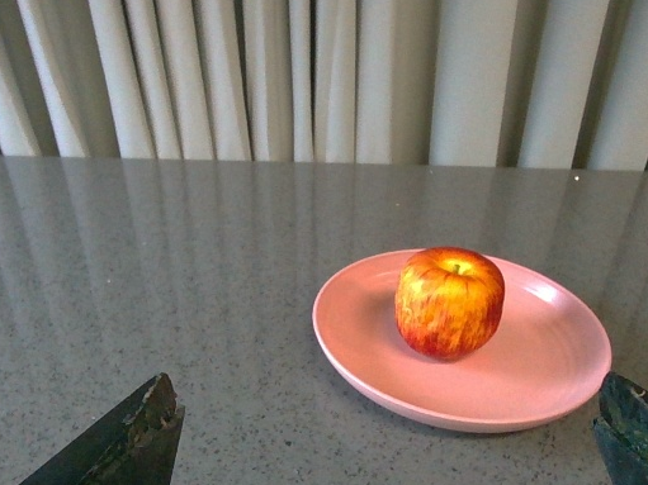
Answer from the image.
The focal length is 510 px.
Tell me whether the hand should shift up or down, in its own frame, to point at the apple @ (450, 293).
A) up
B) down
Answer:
B
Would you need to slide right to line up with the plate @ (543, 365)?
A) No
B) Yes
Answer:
B
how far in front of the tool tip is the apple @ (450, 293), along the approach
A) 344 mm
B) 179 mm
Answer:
B
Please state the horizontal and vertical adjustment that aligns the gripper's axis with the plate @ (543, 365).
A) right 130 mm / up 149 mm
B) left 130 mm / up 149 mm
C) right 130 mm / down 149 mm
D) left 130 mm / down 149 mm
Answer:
C
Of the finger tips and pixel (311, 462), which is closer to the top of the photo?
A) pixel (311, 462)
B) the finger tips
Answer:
B
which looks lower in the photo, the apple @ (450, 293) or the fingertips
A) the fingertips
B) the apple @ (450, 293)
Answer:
A
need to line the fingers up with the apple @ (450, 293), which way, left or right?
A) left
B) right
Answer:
B
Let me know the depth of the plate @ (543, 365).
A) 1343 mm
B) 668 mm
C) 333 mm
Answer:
C
